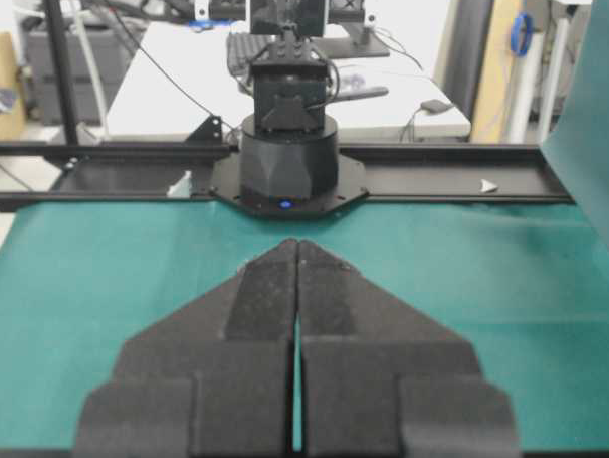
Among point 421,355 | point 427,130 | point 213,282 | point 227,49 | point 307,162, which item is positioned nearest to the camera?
point 421,355

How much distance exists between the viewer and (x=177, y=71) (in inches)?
51.63

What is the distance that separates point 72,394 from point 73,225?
0.284 m

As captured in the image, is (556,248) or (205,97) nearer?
(556,248)

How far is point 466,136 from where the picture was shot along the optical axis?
1.110m

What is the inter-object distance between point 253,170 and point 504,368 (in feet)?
1.228

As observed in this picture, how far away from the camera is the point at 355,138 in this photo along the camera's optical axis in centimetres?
108.3

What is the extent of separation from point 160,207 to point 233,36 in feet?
2.427

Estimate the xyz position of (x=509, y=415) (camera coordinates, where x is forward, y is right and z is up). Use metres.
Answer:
(0.080, 0.025, -0.023)

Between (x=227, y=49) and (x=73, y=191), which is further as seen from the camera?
(x=227, y=49)

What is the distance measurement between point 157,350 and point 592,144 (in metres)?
0.736

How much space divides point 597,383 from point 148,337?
54.3 cm

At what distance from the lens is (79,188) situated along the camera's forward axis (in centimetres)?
84.1

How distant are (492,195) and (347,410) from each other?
2.579 feet

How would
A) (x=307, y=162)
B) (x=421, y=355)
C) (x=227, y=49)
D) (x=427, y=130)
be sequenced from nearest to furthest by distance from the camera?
(x=421, y=355), (x=307, y=162), (x=427, y=130), (x=227, y=49)

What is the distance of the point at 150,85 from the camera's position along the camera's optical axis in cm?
123.2

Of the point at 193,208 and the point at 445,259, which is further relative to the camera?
the point at 193,208

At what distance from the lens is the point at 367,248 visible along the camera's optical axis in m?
0.732

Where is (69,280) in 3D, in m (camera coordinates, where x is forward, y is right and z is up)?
(0.663, -0.239, -0.052)

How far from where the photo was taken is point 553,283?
2.228ft

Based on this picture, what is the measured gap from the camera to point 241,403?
0.082 m

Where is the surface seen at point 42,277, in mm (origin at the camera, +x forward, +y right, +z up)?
(667, -269, -50)

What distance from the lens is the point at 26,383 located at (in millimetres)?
534
